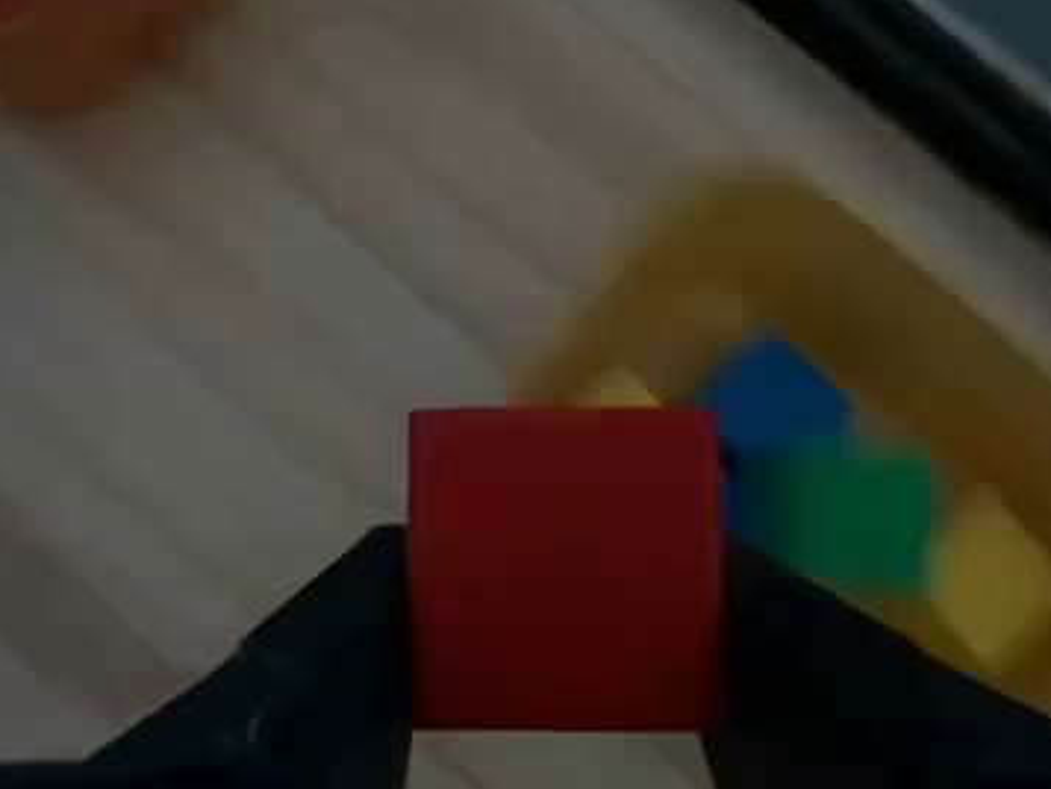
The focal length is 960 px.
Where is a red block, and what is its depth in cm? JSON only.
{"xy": [560, 499], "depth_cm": 8.9}
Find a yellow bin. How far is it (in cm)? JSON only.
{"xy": [763, 257], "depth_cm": 23.9}
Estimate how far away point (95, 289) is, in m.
0.264
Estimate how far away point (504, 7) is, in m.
0.284
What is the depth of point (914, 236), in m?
0.279
